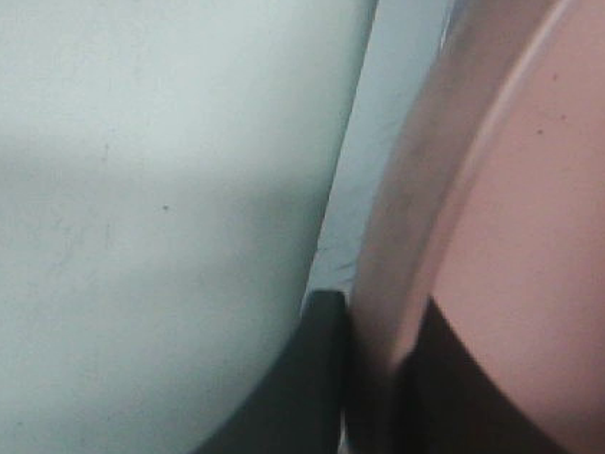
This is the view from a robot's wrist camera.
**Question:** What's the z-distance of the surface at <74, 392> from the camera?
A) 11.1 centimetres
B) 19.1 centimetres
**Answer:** B

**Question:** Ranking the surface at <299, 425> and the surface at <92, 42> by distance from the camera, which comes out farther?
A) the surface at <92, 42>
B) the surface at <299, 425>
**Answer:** A

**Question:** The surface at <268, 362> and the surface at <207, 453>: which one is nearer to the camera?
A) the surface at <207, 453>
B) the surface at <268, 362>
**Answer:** A

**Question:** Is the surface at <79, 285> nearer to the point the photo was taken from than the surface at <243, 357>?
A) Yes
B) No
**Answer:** A

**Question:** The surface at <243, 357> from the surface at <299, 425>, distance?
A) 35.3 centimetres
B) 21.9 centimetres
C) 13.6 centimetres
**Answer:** C

